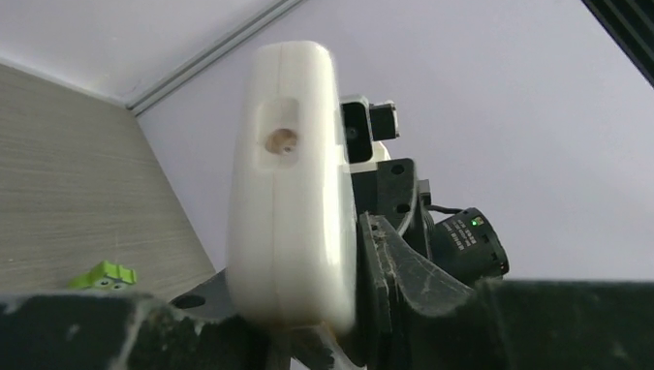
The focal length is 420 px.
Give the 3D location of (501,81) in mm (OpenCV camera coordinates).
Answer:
(355, -210, 828)

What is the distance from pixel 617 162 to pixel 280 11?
0.754 m

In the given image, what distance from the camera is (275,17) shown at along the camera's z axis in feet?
3.065

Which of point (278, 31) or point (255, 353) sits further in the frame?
point (278, 31)

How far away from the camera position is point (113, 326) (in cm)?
3.3

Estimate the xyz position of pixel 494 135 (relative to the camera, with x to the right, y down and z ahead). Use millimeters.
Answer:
(336, -100, 821)

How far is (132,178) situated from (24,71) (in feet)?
0.795

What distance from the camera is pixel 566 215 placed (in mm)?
780

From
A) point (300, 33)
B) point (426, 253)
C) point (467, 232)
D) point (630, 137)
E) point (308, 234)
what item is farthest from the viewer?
point (300, 33)

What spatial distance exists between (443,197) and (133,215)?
57.5 cm

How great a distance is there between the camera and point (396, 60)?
34.52 inches

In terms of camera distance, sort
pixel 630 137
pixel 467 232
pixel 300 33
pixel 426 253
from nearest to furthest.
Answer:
pixel 426 253 < pixel 467 232 < pixel 630 137 < pixel 300 33

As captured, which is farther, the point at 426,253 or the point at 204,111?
the point at 204,111

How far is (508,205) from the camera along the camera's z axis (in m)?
0.804

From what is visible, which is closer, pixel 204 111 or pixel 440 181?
pixel 440 181

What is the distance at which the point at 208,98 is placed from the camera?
0.960 meters

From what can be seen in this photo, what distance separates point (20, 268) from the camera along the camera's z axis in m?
0.483

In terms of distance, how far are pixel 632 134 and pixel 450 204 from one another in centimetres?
37.0

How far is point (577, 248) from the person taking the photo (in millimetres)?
772

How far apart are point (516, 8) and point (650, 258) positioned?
0.548 metres

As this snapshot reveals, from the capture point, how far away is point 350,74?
896mm

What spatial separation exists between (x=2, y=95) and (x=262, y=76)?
0.712 m

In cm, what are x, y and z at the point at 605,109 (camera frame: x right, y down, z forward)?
(54.1, -14.6, 78.3)
